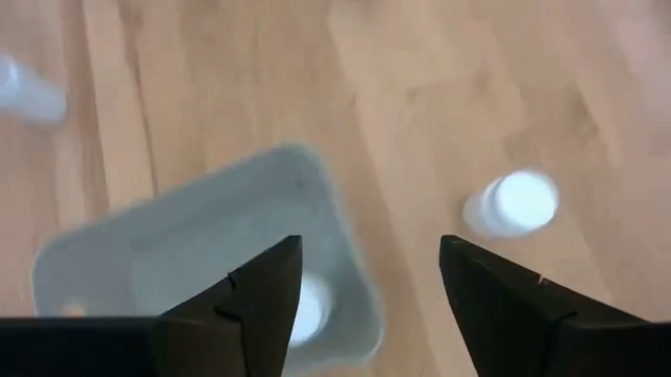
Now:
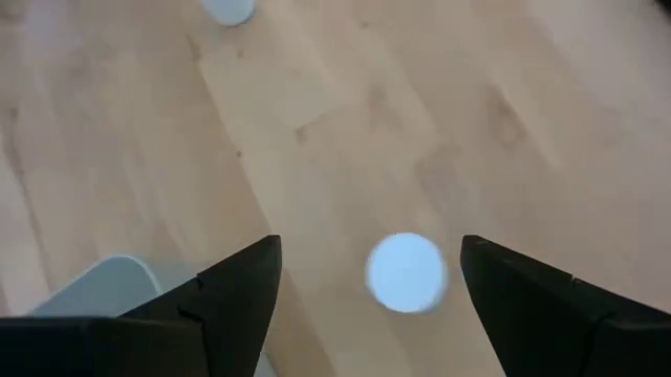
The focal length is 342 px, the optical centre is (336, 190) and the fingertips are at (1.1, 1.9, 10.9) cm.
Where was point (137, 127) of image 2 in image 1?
[260, 59]
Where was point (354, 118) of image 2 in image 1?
[459, 92]
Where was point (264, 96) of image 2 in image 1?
[384, 57]
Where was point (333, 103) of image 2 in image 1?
[443, 75]
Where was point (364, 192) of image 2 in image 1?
[459, 152]
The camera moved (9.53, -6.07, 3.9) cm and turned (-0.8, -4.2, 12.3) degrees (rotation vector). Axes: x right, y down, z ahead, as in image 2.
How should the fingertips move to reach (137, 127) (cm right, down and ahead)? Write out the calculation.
Same point in image 1: (260, 59)
Lens distortion: small
With the camera's turn undone = (260, 59) rotated by (0.8, 4.2, -12.3) degrees = (259, 72)
Parallax in x = 259 - 137 = 122 px
Pixels from centre = 259 - 336 = -77 px
Depth = (focal length × move right - pixels from centre × move ahead) / parallax = (342 × 9.53 - (-77) × 3.9) / 122 = (3259.26 - (-300.3)) / 122 = 3559.56 / 122 = 29.2 cm
Right of the camera ≈ -17.2 cm
Down from the camera ≈ -5.5 cm
Offset = (right, down, depth) - fingertips = (-17.2, -5.5, 29.2) - (1.1, 1.9, 10.9) = (-18.3, -7.4, 18.3) cm
Would closing now pinch that exact spot? no
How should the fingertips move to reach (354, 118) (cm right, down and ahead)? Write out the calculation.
Same point in image 1: (459, 92)
Lens distortion: small
With the camera's turn undone = (459, 92) rotated by (0.8, 4.2, -12.3) degrees = (463, 57)
Parallax in x = 463 - 354 = 109 px
Pixels from centre = 463 - 336 = 127 px
Depth = (focal length × move right - pixels from centre × move ahead) / parallax = (342 × 9.53 - 127 × 3.9) / 109 = (3259.26 - 495.3) / 109 = 2763.96 / 109 = 25.4 cm
Right of the camera = (x - centre x) × depth / focal length = (354 - 336) × 25.4 / 342 = 1.3 cm
Down from the camera = (y - centre y) × depth / focal length = (118 - 190) × 25.4 / 342 = -5.3 cm
Offset = (right, down, depth) - fingertips = (1.3, -5.3, 25.4) - (1.1, 1.9, 10.9) = (0.2, -7.2, 14.5) cm
Would closing now pinch that exact spot? no
